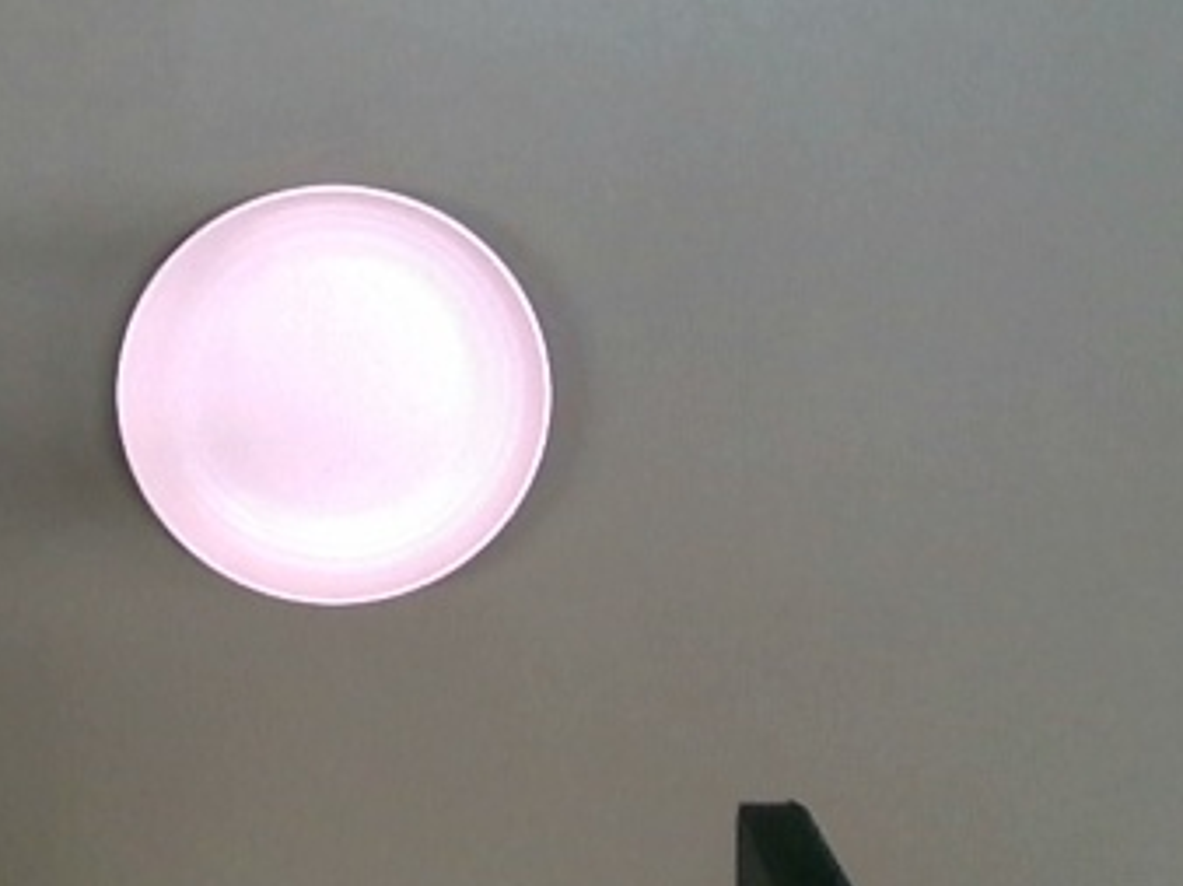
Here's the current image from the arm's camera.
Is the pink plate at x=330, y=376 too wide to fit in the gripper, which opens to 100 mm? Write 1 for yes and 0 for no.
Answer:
1
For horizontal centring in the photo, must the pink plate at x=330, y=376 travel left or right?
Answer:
right
